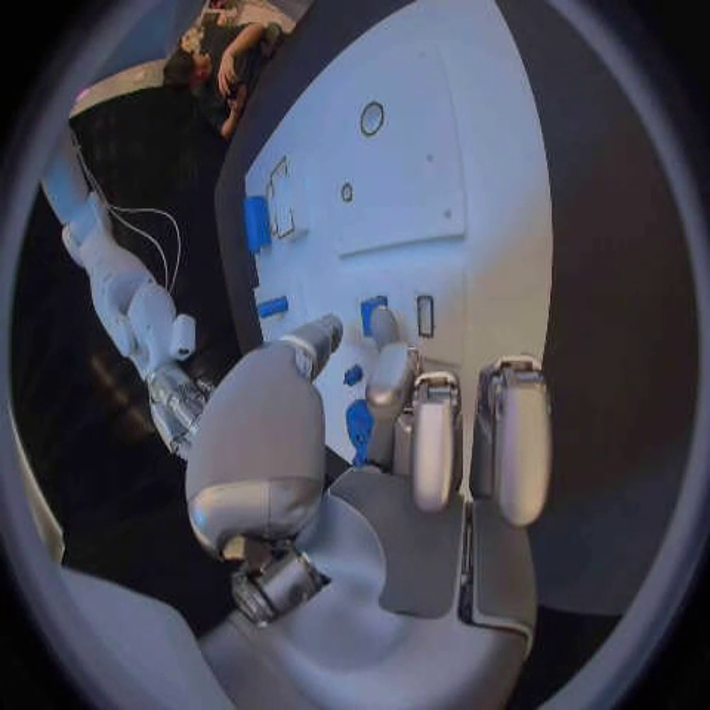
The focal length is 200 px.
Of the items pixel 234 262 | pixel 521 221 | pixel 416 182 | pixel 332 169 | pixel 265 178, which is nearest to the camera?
pixel 521 221

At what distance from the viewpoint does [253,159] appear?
9.71 inches

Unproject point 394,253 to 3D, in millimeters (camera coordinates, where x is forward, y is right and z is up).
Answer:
(142, 25, 61)

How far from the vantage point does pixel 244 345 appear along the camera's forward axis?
1.720ft

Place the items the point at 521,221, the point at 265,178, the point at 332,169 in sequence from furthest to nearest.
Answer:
the point at 265,178
the point at 332,169
the point at 521,221

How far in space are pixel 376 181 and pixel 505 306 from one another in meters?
0.113

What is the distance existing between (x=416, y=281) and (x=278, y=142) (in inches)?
9.10

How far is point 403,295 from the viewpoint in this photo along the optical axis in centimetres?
14.5

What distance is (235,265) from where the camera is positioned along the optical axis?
413 mm

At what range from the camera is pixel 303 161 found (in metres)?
0.169

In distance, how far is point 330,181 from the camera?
0.504ft

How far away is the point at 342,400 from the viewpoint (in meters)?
0.250

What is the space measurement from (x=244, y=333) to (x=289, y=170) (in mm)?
418

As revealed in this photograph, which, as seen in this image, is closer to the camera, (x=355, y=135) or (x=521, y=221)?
(x=521, y=221)

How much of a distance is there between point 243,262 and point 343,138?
33.8 cm

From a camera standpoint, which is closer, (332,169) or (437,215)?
(437,215)

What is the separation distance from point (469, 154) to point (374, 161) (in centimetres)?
6.7

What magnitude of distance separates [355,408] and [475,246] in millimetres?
168

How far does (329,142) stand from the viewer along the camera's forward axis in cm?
14.2

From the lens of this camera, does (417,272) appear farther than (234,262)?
No

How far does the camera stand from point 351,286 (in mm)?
178

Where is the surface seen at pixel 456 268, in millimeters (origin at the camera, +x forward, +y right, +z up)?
(116, 62, 44)

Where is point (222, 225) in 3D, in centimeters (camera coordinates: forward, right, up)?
(43.3, -38.0, 28.5)
